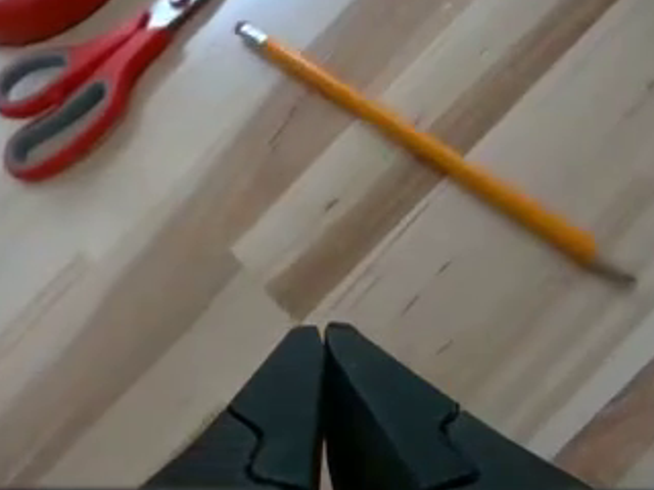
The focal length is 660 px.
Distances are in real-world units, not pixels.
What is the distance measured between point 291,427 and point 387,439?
1.0 centimetres

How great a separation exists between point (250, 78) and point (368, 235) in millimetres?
93

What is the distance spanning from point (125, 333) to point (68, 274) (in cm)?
4.3

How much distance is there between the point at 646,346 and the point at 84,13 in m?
0.294

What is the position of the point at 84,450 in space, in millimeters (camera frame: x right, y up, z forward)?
(-91, -77, 242)

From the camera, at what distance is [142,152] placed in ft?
0.935

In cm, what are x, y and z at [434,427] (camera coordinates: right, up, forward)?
(1.1, -1.9, 7.1)

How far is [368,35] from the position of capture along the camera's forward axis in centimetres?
27.0

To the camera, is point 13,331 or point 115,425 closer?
point 115,425

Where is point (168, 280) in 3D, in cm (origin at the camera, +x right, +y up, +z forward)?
(-6.3, -1.4, 25.7)

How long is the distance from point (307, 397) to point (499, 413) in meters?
0.142

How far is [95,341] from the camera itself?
0.257m

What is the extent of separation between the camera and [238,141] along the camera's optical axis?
0.889 feet

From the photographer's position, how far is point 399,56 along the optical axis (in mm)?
261

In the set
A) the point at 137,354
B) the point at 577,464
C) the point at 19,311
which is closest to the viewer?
the point at 577,464

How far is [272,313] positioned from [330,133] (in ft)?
0.242

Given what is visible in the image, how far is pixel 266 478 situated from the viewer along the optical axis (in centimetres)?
5.9

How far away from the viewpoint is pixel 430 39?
26.0 centimetres

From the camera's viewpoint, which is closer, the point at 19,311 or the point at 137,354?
the point at 137,354

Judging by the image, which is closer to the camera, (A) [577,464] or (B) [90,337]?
(A) [577,464]

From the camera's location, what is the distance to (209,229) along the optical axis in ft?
0.853

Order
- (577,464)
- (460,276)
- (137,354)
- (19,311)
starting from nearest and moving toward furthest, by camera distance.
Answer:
(577,464)
(460,276)
(137,354)
(19,311)

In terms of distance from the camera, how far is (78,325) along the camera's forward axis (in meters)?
0.263
